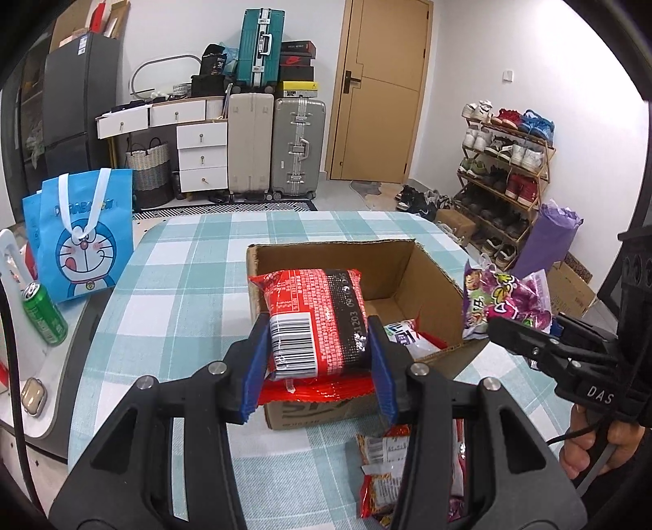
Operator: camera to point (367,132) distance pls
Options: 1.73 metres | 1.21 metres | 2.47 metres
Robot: 2.47 metres
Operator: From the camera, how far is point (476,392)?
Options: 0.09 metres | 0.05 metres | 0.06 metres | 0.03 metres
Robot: 0.06 metres
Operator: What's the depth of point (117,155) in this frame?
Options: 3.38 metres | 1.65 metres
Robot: 1.65 metres
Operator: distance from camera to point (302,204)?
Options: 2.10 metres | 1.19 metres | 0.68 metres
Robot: 2.10 metres
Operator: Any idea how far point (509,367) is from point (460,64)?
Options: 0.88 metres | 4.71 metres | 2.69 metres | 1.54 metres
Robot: 2.69 metres
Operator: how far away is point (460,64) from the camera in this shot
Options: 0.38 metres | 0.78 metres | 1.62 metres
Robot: 1.62 metres
